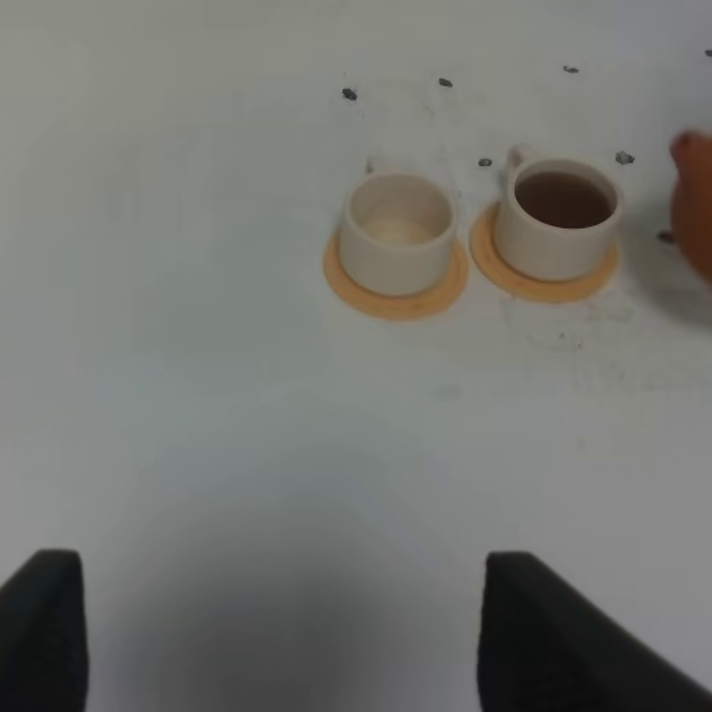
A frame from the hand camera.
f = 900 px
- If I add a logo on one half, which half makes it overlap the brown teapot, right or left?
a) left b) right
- b
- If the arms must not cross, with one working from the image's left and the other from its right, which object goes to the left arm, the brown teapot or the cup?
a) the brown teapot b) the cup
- b
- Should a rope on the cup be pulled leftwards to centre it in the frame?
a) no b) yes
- b
